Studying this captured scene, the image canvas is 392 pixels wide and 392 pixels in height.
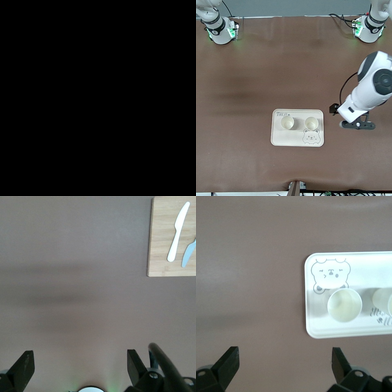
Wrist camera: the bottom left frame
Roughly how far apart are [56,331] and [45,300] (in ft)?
0.43

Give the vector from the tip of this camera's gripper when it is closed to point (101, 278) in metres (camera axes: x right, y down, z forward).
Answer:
(0.031, -0.114, 0.380)

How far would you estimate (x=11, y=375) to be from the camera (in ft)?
0.36

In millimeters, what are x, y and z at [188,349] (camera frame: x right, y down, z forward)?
(351, 218, 626)

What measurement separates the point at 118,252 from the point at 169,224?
0.17 meters

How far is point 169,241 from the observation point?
49.9 centimetres

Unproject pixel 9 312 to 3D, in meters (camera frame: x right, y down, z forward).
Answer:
(-0.332, 0.068, 0.576)

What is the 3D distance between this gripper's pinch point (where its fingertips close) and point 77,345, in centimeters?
48.0

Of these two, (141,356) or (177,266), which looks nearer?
(177,266)

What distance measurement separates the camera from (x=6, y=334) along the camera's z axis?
0.60 metres

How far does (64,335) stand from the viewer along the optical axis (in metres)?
0.60

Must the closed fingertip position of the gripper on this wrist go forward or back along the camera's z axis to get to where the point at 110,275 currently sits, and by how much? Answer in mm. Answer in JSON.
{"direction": "forward", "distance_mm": 378}

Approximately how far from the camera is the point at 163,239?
498 millimetres

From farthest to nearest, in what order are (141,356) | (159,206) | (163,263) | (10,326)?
(141,356), (10,326), (163,263), (159,206)

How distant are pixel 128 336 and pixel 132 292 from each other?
0.18 meters

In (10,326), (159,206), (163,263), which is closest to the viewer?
(159,206)

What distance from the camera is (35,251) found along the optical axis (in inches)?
20.30

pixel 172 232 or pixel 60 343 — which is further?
pixel 60 343

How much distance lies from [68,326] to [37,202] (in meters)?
0.43

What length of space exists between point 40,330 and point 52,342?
65 mm

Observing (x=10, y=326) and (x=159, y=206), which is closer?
(x=159, y=206)

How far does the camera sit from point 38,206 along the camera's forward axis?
0.48 m

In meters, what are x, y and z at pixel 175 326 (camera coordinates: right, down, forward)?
(0.289, 0.122, 0.597)

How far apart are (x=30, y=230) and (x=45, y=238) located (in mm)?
54

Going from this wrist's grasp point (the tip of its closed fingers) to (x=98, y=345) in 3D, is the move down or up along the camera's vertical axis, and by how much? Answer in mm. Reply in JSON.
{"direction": "down", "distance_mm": 140}

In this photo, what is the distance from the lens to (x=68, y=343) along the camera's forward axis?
0.61 m

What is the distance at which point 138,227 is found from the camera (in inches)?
19.64
